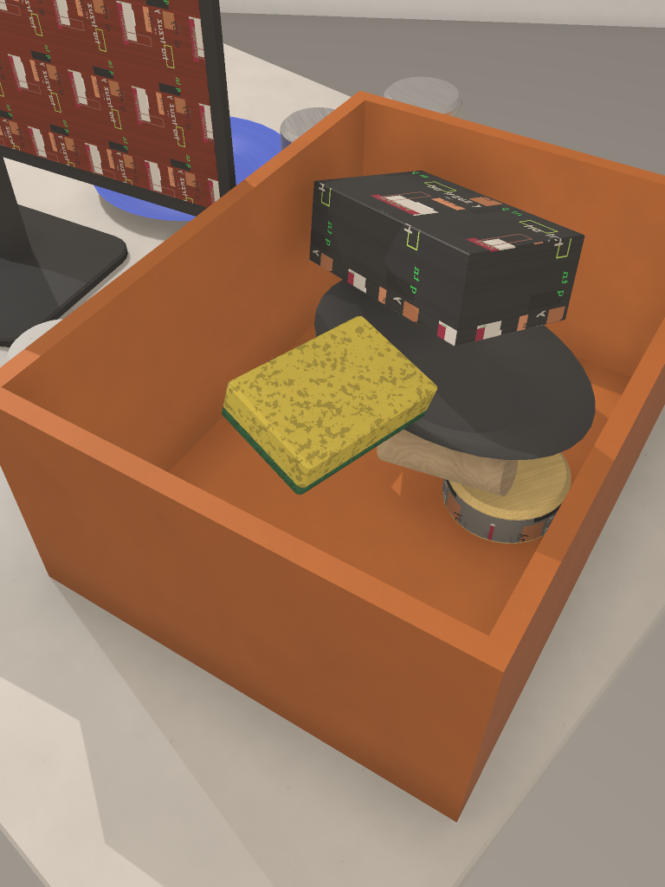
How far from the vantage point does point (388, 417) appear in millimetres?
481

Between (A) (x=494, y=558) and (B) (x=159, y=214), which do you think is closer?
(A) (x=494, y=558)

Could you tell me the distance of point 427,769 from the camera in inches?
17.09

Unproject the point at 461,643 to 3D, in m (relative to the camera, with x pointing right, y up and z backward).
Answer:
(0.052, -0.080, -0.342)

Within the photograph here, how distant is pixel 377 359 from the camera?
1.659 feet

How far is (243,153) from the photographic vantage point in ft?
3.039

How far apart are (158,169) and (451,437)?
0.930ft

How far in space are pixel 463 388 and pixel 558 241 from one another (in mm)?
118

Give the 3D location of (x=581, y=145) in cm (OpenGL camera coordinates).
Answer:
(69.8, 83.4, -238.1)

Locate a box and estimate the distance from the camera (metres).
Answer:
(444,254), 0.521 metres

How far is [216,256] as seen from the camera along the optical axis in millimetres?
566

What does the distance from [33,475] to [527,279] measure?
1.060 ft

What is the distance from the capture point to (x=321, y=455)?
0.453 meters

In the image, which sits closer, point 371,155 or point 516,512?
point 516,512

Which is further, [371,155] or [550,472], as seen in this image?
[371,155]

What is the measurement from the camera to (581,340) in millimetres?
694

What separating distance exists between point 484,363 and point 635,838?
83.0 cm

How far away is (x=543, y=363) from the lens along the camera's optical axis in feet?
2.075

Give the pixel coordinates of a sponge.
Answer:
(327,403)
